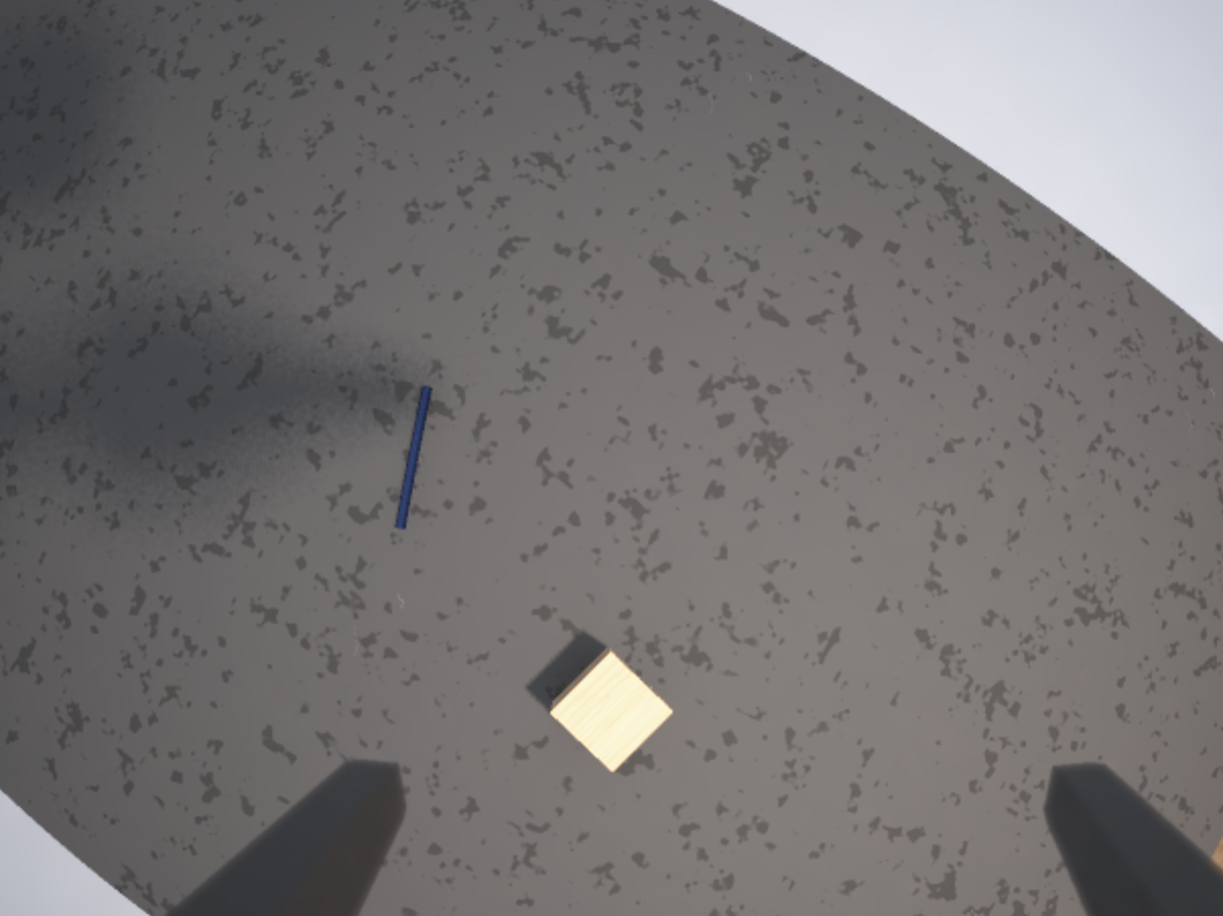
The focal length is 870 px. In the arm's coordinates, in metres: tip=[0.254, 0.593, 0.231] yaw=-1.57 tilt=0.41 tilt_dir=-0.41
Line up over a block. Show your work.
Block: pixel (610, 709)
Going straight down, the gripper lands at: (614, 646)
Gap right in the image ≈ -0.003 m
Gap up in the image ≈ -0.024 m
Image right, in the arm's axes = (cos(yaw), sin(yaw)) = (cos(-1.57), sin(-1.57)) = (0.001, -1.000)
Image up, in the arm's axes = (-sin(yaw), cos(yaw)) = (1.000, 0.001)
Move = gap right * image right + gap up * image up = -0.003 * (0.001, -1.000) + (-0.024) * (1.000, 0.001) = (-0.024, 0.003) m
New position = tip + move = (0.254, 0.593) + (-0.024, 0.003) = (0.230, 0.596) m
Length of the move = sqrt((-0.024)^2 + 0.003^2) = 0.024 m
Lined up before the move (within 0.02 m)? 0.024 >= 0.02, so no
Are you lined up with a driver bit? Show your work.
Driver bit: pixel (413, 458)
Going straight down, the gripper lands at: (614, 646)
Gap right in the image ≈ -0.092 m
Gap up in the image ≈ 0.082 m
Image right, in the arm's axes = (cos(yaw), sin(yaw)) = (cos(-1.57), sin(-1.57)) = (0.001, -1.000)
Image up, in the arm's axes = (-sin(yaw), cos(yaw)) = (1.000, 0.001)
Move = gap right * image right + gap up * image up = -0.092 * (0.001, -1.000) + 0.082 * (1.000, 0.001) = (0.082, 0.092) m
New position = tip + move = (0.254, 0.593) + (0.082, 0.092) = (0.336, 0.685) m
Length of the move = sqrt(0.082^2 + 0.092^2) = 0.123 m
Lined up (within 0.02 m)? 0.123 >= 0.02, so no
